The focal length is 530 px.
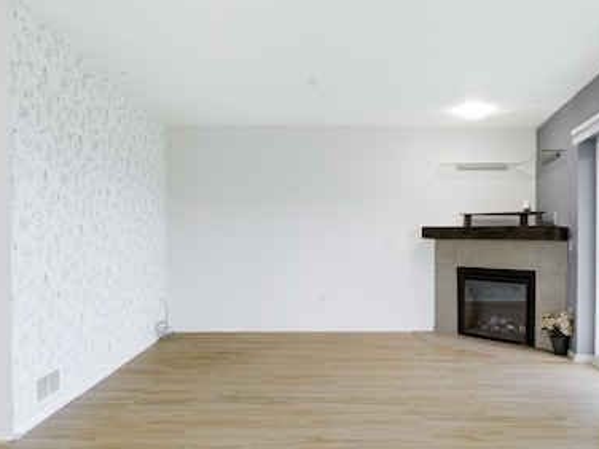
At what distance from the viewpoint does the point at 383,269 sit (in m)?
5.85

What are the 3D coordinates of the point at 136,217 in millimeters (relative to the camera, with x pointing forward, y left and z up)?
(4897, 1489, 56)

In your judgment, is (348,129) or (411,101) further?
(348,129)

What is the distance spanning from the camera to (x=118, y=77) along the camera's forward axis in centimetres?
419

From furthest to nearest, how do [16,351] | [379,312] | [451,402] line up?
[379,312], [451,402], [16,351]

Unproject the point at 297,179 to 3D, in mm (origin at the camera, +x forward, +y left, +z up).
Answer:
(5927, 21, 493)

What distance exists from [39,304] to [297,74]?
239 cm

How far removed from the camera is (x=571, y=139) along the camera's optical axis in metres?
4.59

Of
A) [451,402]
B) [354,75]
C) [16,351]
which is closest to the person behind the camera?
[16,351]

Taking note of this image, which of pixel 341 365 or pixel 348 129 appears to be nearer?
pixel 341 365

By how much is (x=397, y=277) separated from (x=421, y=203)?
2.86 ft

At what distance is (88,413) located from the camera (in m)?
3.15

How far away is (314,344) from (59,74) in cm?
325

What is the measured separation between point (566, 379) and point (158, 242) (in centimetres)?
404

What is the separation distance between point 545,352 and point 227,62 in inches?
147

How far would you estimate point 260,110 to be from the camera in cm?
523

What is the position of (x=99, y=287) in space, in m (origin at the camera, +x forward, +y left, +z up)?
(3.93, 1.47, -0.47)

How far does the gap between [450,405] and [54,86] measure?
3.11 m

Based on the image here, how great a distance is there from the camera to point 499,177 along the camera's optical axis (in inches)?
230

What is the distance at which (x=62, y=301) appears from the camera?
130 inches

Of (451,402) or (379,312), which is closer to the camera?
(451,402)

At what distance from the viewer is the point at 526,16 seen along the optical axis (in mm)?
2977

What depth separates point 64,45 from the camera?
3.41 metres
